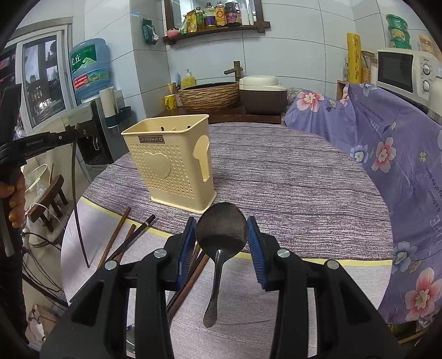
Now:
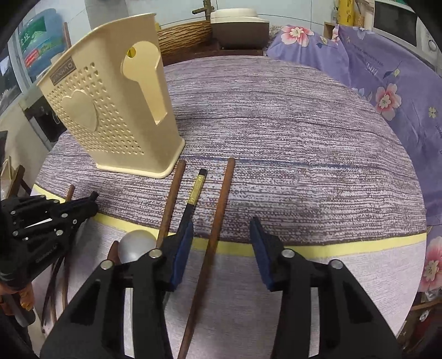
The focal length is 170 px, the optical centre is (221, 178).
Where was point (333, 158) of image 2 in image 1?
[310, 209]
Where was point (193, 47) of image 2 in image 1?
[223, 108]
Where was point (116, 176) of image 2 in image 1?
[168, 208]
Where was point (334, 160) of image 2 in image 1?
[310, 210]
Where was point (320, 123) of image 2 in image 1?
[308, 185]
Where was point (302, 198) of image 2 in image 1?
[283, 232]
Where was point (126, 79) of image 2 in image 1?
[194, 159]
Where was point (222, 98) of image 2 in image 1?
[243, 165]
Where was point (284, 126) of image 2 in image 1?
[281, 188]
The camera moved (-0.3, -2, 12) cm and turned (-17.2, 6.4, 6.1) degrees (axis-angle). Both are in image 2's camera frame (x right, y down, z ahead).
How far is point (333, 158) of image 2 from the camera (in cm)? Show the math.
Match in image 1: (310, 209)
Lens distortion: too large to triangulate
Depth: about 16.3 cm
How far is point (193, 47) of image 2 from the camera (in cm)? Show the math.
Match in image 1: (223, 108)
Lens distortion: too large to triangulate
Depth: about 59.3 cm
